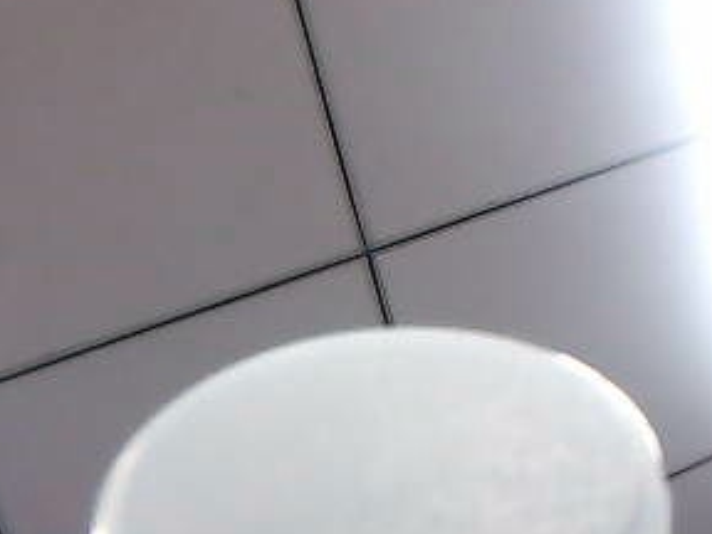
1. Depth reading at the spot at pixel column 579, row 164? Give it in feet. Format: JSON
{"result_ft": 5.5}
2. The spot at pixel column 82, row 194 and the spot at pixel column 278, row 268: distance? Give it in feet. Format: JSON
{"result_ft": 0.9}
3. How far back from the lens is the spot at pixel column 609, row 35? Give it in feet. Format: JSON
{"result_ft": 5.4}
4. What's the distance from my viewpoint to the spot at pixel column 181, row 379? Give it in feet. Format: JSON
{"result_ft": 5.3}
5. Give the depth of the spot at pixel column 65, row 102 relative to the camera. Give it in feet. Format: JSON
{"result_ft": 4.8}
6. The spot at pixel column 201, row 349 is how far from the camera? Give it in feet. Format: JSON
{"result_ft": 5.3}
